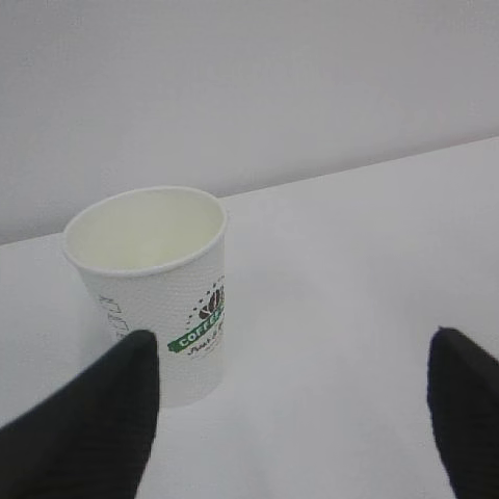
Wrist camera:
In reality, the cup is 0.071 m wide.
Physically, the cup is about 0.119 m in length.
